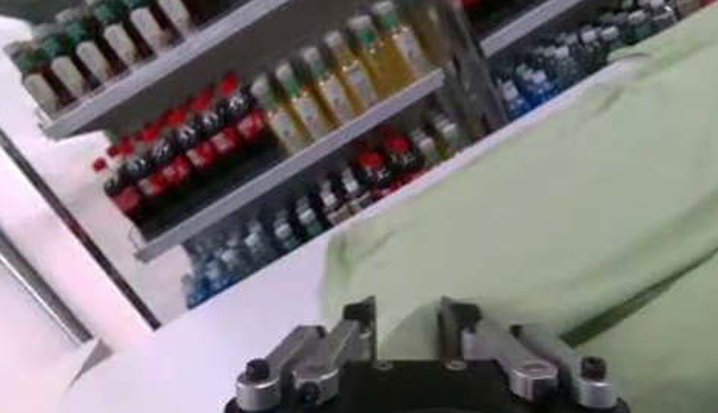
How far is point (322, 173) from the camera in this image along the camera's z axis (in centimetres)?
152.4

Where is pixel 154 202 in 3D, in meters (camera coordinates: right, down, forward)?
(-0.509, -0.010, 1.287)

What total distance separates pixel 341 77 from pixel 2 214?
4.823 feet

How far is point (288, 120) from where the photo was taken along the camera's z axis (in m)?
1.247

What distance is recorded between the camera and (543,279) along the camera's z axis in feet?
0.875

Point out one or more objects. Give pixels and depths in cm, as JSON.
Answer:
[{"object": "shirt", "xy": [624, 162], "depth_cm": 32.0}]

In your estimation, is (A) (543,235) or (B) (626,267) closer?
(B) (626,267)

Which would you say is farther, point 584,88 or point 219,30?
point 219,30

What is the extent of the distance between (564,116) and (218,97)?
100.8 centimetres

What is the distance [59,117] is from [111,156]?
16.8 cm

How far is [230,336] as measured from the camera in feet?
1.362

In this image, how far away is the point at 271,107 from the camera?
124.0 centimetres

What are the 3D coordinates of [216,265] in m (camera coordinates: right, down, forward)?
(-0.381, 0.158, 1.384)

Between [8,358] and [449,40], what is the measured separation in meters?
2.057

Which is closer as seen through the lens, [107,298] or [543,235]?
[543,235]

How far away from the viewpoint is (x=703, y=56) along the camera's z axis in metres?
0.378

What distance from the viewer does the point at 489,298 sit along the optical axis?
0.277 meters

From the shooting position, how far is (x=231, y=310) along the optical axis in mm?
457
